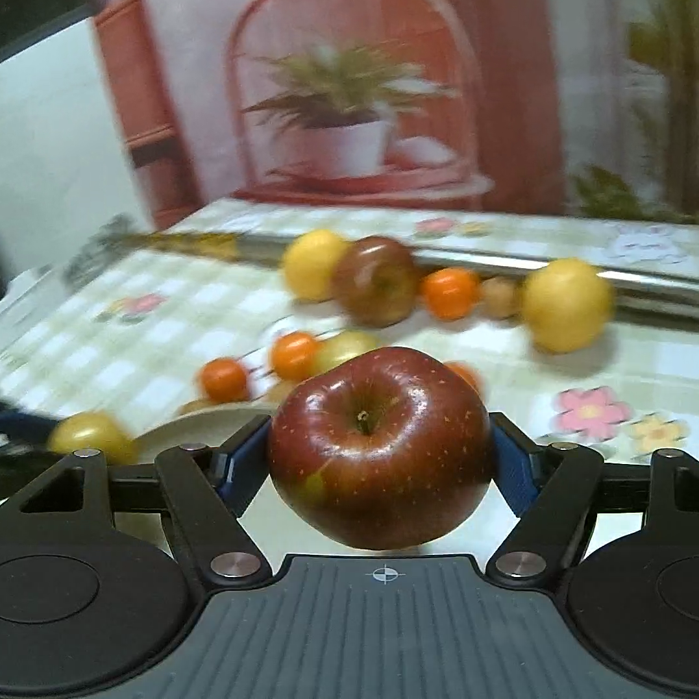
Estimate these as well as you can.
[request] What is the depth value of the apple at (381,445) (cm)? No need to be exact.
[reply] The apple at (381,445) sits about 11 centimeters away.
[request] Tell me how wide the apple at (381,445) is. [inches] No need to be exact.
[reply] Something like 2 inches.
